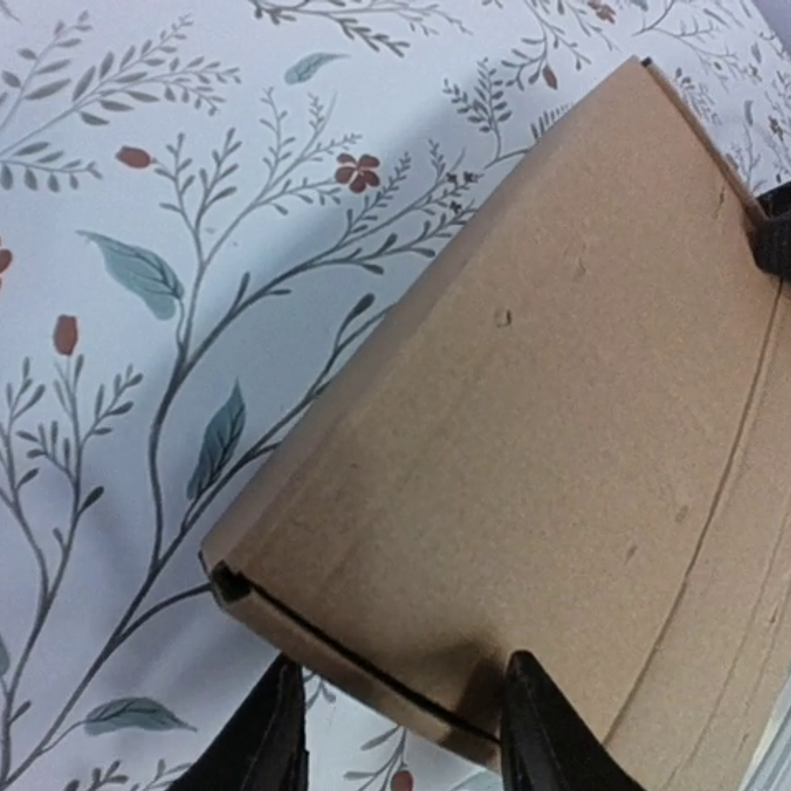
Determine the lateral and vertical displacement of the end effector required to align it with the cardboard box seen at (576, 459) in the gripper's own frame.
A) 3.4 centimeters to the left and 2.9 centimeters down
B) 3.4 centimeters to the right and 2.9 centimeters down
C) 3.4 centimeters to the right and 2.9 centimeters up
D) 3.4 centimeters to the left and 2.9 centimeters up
C

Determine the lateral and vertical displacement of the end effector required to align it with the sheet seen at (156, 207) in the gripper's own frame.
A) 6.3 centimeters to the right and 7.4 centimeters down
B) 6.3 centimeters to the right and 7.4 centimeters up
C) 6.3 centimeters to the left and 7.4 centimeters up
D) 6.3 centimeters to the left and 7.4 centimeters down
C

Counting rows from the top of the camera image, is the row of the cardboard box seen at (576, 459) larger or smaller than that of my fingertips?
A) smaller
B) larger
A

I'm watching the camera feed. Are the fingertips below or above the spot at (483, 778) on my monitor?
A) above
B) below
A

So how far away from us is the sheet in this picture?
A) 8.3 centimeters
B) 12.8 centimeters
B

